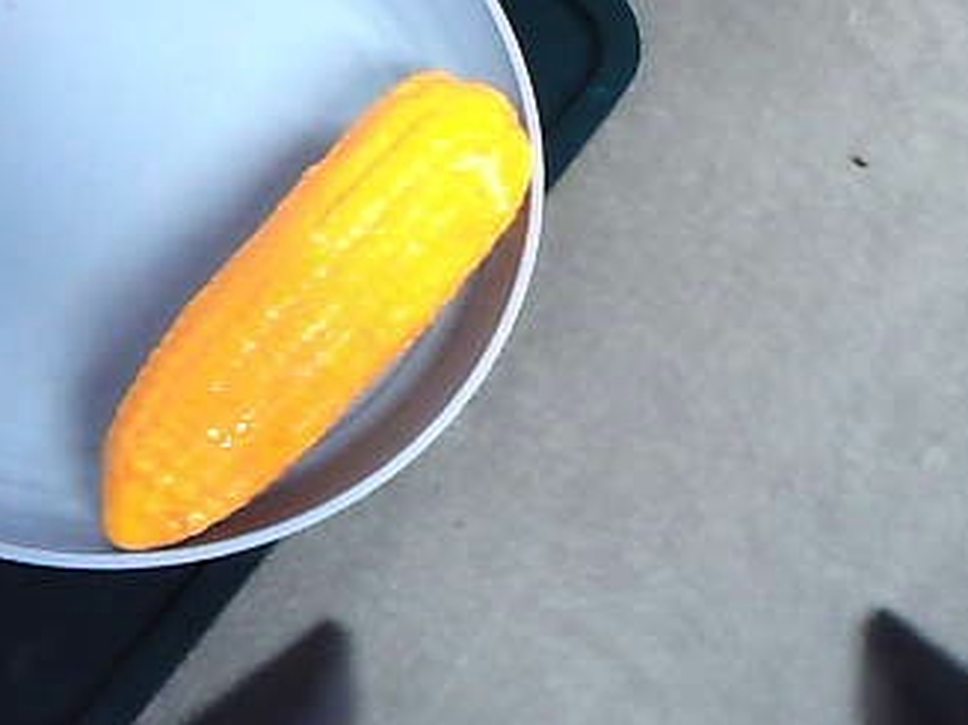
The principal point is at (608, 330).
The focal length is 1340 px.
**How is the corn positioned relative to the gripper's fingertips? Answer with x, y, z in cm, where the camera axes are x right, y down, z forward.**
(-6.5, -3.4, 17.9)

